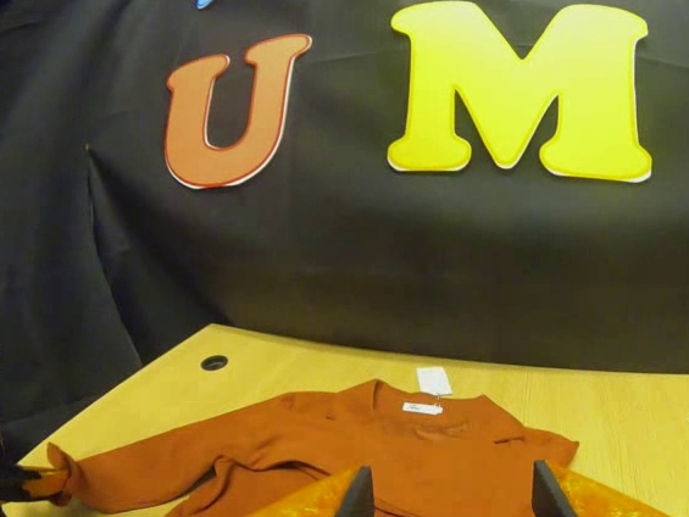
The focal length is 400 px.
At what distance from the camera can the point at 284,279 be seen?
2.197ft

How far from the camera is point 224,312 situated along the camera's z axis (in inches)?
30.93

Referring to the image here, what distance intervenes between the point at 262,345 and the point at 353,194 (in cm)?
37.3

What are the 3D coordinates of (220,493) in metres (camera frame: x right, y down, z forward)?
(-0.160, 0.276, 0.344)

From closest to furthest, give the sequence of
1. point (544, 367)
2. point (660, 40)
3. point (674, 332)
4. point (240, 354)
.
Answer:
point (660, 40)
point (674, 332)
point (544, 367)
point (240, 354)

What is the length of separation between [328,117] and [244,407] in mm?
493

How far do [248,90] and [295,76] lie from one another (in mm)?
96

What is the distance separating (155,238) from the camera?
759 millimetres

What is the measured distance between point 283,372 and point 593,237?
0.530m

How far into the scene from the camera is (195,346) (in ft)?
2.463

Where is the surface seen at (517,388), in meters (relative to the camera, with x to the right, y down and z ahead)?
(0.247, 0.215, 0.499)

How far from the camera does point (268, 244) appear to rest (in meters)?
0.656

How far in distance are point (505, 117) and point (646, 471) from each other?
1.725 feet

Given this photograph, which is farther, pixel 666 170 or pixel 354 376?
pixel 354 376

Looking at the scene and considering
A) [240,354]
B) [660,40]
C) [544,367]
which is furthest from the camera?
[240,354]

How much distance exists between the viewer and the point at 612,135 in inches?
15.05

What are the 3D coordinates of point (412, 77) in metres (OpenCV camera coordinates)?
(0.075, -0.284, 0.481)

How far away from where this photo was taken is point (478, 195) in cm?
48.3

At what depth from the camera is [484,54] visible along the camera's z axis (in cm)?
43.0

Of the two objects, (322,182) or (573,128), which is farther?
(322,182)

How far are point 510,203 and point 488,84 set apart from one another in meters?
0.184

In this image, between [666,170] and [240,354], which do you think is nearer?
[666,170]

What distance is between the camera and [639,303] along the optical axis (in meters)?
0.429
